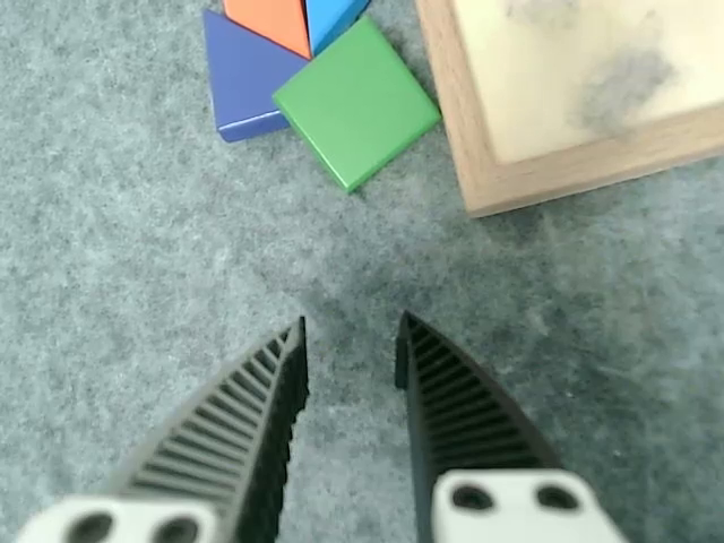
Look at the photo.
Tell me the distance from the camera to the spot at pixel (604,221). Reply in plain English.
The camera is 13.4 cm from the spot at pixel (604,221).
Depth of the spot at pixel (688,155) from the viewer? Reply in plain English.
It's about 12.2 cm away.
Could you estimate how far the spot at pixel (465,135) is from the camera? Reply in plain English.
Around 13.8 cm.
